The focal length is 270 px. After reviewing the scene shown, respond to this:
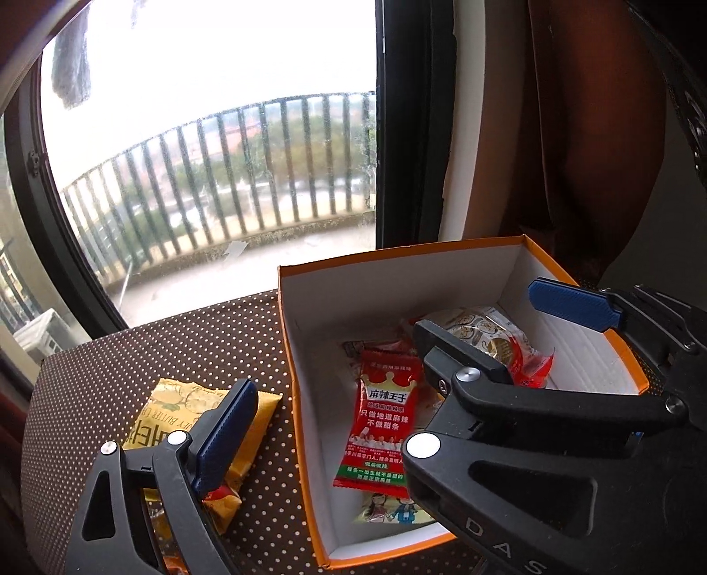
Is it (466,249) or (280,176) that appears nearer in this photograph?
(466,249)

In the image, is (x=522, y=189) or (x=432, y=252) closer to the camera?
(x=432, y=252)

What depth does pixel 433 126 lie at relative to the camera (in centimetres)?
38.7

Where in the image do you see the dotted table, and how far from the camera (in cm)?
(146,354), 29.6 cm

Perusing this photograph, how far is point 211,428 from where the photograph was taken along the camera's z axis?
7.5cm

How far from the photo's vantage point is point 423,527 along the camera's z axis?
167 mm

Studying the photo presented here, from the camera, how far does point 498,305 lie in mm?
337

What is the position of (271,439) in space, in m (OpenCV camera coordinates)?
(-0.083, 0.126, 0.231)

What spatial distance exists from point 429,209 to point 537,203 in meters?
0.233

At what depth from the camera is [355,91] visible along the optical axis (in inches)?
14.14

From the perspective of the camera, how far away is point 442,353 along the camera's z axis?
103 millimetres

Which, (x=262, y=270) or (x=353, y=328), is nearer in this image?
(x=353, y=328)

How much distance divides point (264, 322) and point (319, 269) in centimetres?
13.9

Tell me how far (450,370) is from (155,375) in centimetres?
34.7

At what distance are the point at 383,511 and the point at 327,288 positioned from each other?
208 mm

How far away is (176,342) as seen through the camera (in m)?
0.313

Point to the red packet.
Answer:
(382, 425)

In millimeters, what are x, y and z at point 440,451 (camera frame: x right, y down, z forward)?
(22, 37, 62)

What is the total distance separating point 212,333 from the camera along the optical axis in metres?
0.326
